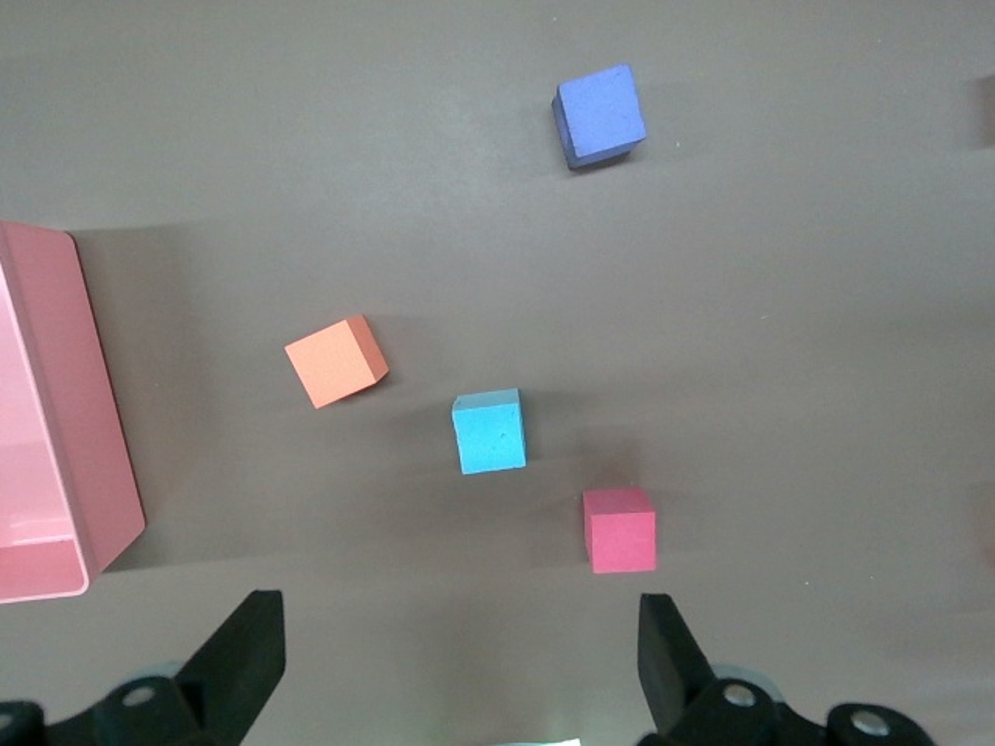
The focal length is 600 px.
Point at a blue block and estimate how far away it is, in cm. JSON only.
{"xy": [488, 426], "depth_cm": 52.3}
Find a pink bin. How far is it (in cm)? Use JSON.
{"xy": [70, 508], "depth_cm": 50.3}
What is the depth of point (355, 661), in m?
0.645
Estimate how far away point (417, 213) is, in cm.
55.0
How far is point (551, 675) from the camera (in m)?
0.648
